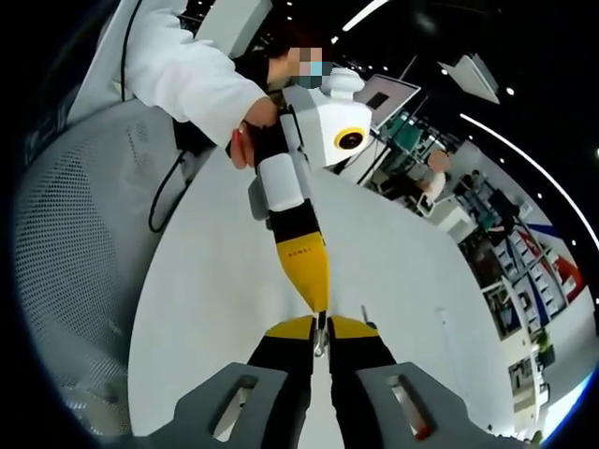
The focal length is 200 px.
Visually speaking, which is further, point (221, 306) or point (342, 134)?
point (221, 306)

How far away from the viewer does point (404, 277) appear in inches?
16.13

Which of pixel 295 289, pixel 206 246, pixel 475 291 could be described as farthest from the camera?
pixel 475 291

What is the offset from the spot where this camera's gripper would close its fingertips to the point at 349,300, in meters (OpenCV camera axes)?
(0.055, 0.050, 0.165)

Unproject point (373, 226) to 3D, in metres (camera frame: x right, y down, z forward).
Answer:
(0.159, -0.005, 0.491)

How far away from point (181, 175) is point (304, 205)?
0.893 feet

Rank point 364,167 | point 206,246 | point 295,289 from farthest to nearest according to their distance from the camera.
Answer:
point 364,167 > point 295,289 > point 206,246

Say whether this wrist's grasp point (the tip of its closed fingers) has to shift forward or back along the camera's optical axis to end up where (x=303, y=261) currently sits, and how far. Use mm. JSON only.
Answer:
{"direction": "back", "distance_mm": 20}

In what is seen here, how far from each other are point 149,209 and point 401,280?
0.48 m

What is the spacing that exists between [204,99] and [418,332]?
1.570 ft

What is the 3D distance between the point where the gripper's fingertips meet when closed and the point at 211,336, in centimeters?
12.6

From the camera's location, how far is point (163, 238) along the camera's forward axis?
0.20 metres

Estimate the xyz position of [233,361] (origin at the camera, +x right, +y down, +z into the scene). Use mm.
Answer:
(-80, 136, 158)

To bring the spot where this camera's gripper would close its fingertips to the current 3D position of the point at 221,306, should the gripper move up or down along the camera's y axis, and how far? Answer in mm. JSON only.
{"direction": "down", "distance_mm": 25}

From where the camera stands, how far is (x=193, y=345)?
148 mm

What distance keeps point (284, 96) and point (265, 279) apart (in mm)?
210

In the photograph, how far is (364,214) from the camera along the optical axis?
513 mm

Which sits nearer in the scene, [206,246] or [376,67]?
[206,246]

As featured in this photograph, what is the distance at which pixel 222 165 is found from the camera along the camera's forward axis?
364 mm

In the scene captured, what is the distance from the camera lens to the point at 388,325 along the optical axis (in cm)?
29.1

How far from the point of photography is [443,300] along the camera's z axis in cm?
43.0

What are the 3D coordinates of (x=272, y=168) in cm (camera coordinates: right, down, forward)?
(-2.1, -3.3, 10.5)

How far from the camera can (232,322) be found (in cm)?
18.9

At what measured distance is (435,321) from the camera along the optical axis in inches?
14.08

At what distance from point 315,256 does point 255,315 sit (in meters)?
0.15

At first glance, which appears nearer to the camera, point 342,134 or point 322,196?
point 342,134

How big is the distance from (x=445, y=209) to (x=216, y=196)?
11.407 ft
